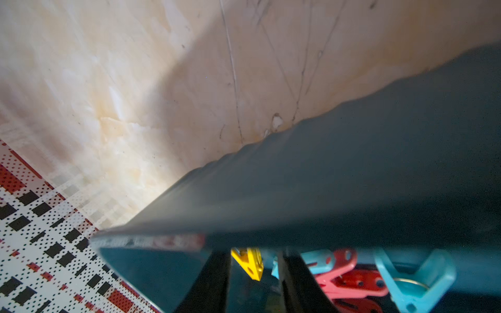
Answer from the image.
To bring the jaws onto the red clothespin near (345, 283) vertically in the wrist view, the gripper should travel 3.8 centimeters down.
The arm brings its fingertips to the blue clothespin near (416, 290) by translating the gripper 8.9 centimeters to the right, 1.7 centimeters down and 0.8 centimeters back.
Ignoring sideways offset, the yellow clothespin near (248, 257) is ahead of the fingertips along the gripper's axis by 3.5 centimeters.
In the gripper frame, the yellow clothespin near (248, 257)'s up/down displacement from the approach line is 5.2 centimeters down.
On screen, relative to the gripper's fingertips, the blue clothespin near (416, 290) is lower.
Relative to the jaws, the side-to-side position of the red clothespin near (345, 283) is 6.3 centimeters to the right.
